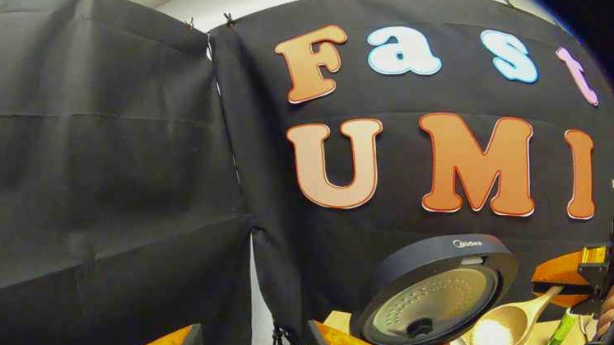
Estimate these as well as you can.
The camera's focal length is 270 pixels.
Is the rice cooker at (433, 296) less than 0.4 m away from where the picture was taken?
yes

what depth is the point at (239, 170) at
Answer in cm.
109.4 cm

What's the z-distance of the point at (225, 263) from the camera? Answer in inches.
35.9 in

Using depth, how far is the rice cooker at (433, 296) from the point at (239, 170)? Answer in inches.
37.2 in

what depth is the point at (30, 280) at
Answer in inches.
9.6 in

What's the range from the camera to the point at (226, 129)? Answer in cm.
111.2 cm

